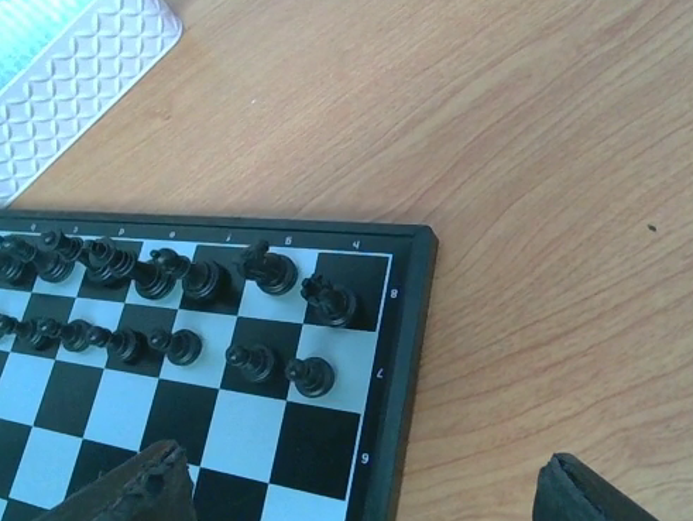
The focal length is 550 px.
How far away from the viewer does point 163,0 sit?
1.084ft

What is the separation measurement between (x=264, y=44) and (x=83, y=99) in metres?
0.111

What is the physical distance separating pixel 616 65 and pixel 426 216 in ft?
0.342

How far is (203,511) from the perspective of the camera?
21.1 centimetres

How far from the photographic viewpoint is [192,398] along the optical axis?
0.231m

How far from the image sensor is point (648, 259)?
8.05 inches

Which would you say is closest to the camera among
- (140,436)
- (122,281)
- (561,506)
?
(561,506)

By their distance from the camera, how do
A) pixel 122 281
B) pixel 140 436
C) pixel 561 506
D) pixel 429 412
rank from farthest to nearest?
pixel 122 281
pixel 140 436
pixel 429 412
pixel 561 506

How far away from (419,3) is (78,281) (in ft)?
0.734

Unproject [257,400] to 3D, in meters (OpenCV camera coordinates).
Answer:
(-0.036, 0.056, 0.221)

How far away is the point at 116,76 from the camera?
33.3 cm

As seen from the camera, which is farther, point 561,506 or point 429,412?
point 429,412

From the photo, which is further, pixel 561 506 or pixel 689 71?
pixel 689 71

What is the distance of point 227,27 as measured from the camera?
33.2 centimetres

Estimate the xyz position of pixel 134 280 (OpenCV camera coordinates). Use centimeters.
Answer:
(-9.3, 0.9, 24.4)

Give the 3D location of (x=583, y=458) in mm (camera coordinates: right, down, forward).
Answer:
(83, 69, 188)

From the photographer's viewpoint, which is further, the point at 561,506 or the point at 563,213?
the point at 563,213

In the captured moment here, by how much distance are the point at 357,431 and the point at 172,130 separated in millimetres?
205

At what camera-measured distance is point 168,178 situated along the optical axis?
305 millimetres

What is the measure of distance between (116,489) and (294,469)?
14.4cm

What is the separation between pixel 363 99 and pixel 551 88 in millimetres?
89

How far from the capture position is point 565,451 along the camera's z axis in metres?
0.191

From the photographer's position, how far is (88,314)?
0.268m
